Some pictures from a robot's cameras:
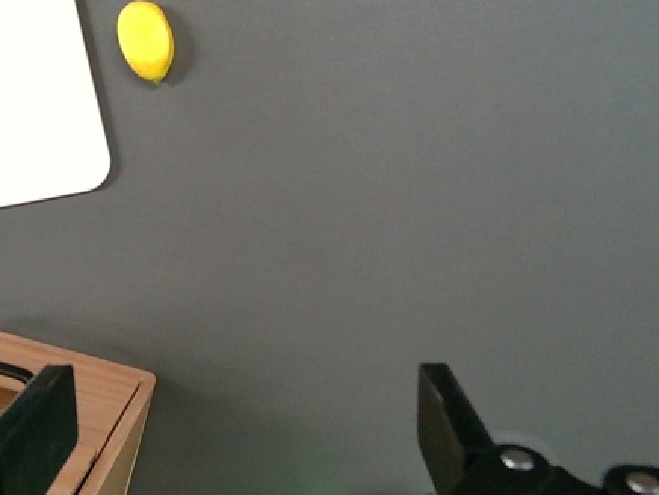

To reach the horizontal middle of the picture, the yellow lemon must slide right.
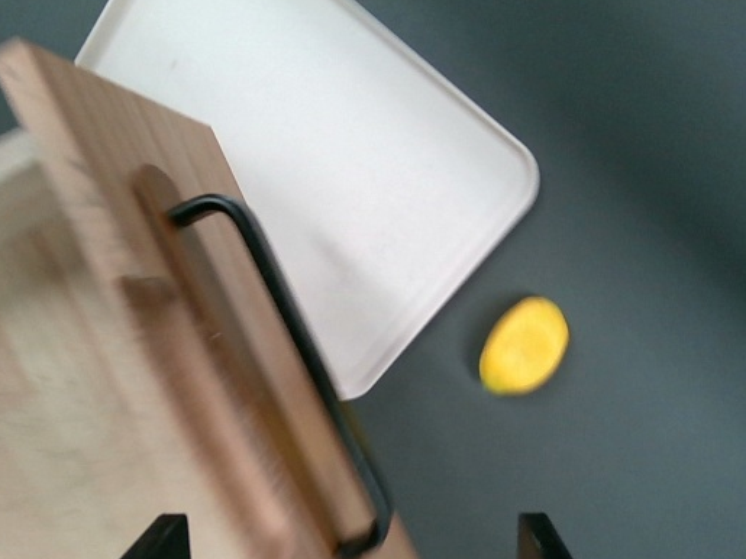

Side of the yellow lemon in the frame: right.
